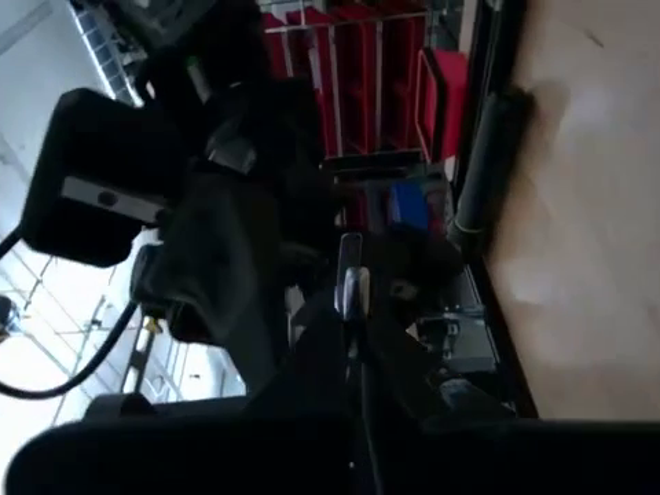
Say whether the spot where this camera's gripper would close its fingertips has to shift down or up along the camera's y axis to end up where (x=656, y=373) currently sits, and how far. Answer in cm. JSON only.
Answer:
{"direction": "down", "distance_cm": 4.8}

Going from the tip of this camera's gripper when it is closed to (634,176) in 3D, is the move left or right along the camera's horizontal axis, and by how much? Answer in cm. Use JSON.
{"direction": "right", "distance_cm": 15.7}

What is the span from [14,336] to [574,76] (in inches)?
116.87

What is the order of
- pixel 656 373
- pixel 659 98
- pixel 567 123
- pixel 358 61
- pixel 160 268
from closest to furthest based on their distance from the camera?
pixel 160 268, pixel 659 98, pixel 656 373, pixel 567 123, pixel 358 61

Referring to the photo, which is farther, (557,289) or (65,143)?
(557,289)

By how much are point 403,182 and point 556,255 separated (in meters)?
3.08

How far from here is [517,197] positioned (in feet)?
1.33

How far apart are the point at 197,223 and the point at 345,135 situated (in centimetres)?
362.1

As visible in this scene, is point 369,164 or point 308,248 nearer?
point 308,248

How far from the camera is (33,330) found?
101.37 inches

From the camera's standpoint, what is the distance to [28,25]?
2818 mm

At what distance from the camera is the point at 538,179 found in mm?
357

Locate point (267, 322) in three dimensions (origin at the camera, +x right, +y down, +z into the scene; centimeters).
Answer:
(-1.9, 2.3, 13.6)

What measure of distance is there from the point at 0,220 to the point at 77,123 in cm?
287.1

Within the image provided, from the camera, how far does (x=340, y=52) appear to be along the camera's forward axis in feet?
10.62

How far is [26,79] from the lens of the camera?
279.9 centimetres

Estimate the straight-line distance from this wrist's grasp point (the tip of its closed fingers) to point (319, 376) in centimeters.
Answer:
4.1

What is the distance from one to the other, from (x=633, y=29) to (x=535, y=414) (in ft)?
1.06

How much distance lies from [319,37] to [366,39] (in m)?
0.33

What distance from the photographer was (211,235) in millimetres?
151

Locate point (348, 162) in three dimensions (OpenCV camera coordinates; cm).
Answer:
(15.3, -71.0, 375.9)

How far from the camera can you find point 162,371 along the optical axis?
3603mm

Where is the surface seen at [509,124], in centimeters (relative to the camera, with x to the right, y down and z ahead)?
(15.5, -10.6, 38.7)

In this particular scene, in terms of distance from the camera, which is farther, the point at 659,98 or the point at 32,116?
the point at 32,116

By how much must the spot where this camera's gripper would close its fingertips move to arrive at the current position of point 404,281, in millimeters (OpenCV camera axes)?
(29, -3, 111)

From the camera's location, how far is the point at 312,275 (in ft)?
0.61

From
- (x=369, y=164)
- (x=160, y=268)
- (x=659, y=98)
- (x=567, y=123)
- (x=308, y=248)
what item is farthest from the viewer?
(x=369, y=164)
